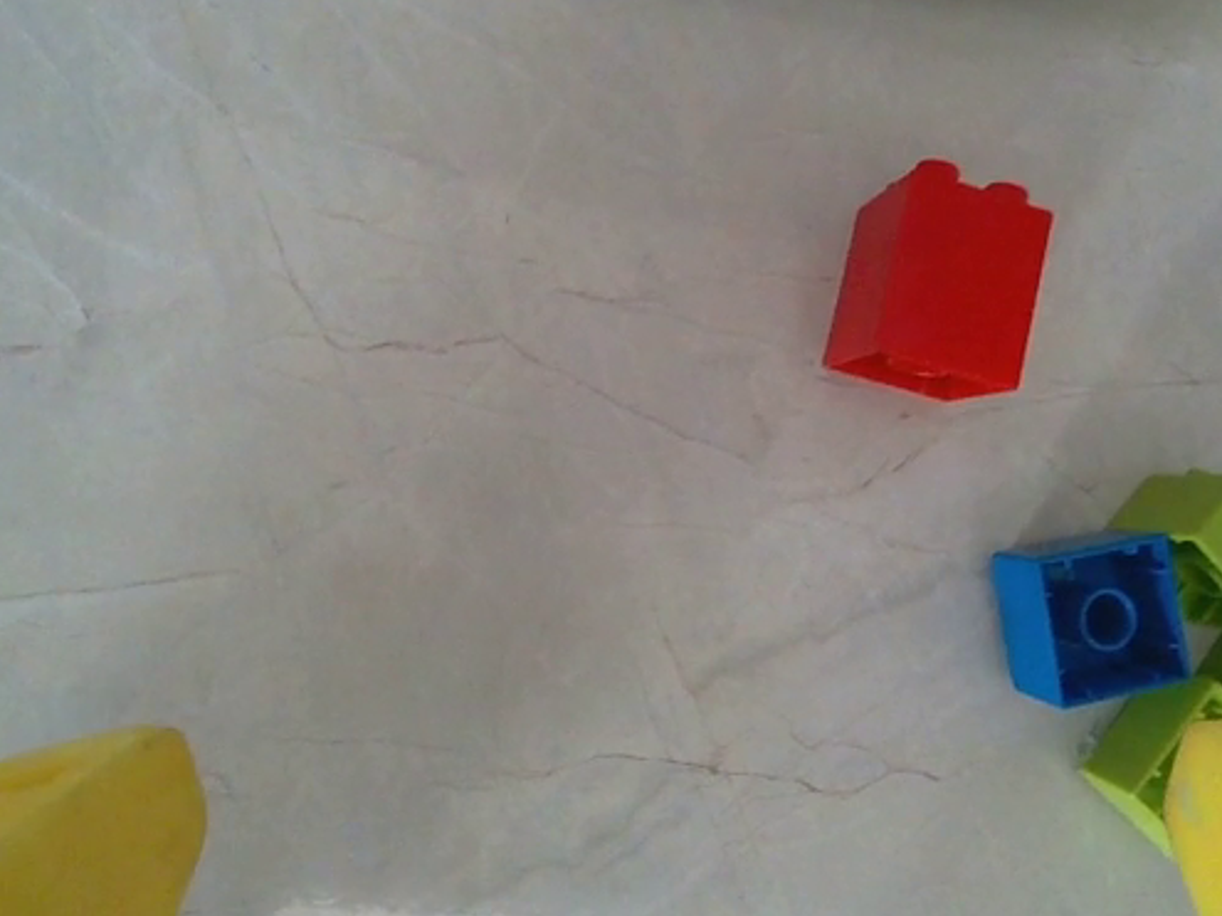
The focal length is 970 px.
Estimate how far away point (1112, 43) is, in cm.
23.8
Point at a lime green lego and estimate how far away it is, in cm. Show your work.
Position in the image: (1129, 764)
Opposite edges: (1123, 814), (1203, 678)
Size in the image = sqrt((1203 - 1123)^2 + (814 - 678)^2) = 158 px
True size: about 3.5 cm
Distance from the camera = focal length * true size / size in the image = 970 * 3.5 / 158 = 21.5 cm
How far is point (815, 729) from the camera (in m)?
0.213
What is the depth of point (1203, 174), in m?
0.240
